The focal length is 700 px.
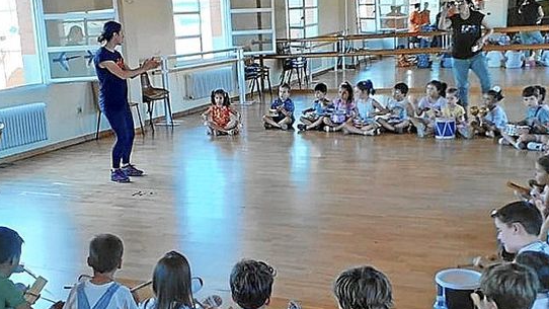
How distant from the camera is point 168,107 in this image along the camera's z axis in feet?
30.5

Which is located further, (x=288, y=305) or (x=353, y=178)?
(x=353, y=178)

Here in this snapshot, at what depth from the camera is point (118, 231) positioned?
4.68 meters

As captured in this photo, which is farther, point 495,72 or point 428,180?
point 495,72

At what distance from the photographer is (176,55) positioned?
9.95 metres

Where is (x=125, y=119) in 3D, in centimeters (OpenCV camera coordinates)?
(-131, -31, 609)

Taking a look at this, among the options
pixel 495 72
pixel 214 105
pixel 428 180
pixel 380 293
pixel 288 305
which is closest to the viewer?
pixel 380 293

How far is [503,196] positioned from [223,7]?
7.47 meters

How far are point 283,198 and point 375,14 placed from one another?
14.5 metres

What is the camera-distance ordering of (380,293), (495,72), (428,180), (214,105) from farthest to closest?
(495,72) → (214,105) → (428,180) → (380,293)

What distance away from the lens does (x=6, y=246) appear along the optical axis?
8.97 feet

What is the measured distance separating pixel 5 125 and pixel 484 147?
4.91 meters

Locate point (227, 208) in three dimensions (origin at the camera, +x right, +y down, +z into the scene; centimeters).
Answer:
(-35, 40, 514)

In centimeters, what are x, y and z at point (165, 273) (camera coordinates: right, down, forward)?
(-40, 43, 253)

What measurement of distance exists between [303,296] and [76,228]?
201cm

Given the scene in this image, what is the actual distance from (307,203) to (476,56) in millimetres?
3857

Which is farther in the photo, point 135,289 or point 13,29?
point 13,29

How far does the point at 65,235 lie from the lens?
15.2 ft

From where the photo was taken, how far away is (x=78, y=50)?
818cm

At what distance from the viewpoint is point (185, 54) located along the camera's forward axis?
10122 mm

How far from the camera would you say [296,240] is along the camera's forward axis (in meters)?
4.34

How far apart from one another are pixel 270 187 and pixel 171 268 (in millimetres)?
3196

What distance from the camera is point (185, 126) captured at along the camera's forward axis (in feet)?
30.5
